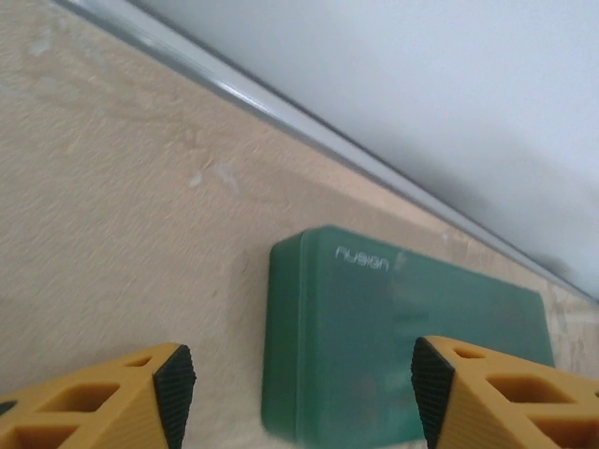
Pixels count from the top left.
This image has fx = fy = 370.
Prompt: Is the grey trim strip at a distance of less than 4 in from the tips of the gripper fingers? Format: JSON
Response: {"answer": false}

